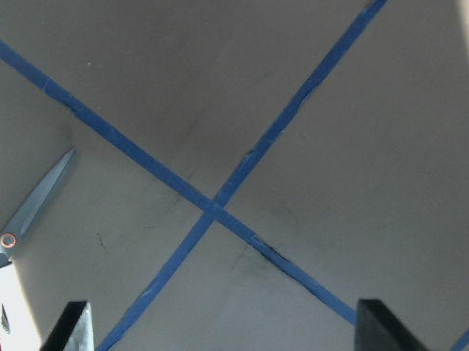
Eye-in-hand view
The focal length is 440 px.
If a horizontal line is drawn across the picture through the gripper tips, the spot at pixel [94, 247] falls above it.
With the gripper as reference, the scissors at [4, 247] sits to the left.
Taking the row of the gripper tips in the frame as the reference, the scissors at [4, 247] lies above it.
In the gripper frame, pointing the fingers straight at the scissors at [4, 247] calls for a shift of 14.9 centimeters left and 2.8 centimeters down.
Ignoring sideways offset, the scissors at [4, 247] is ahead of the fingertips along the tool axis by 15.0 centimeters.
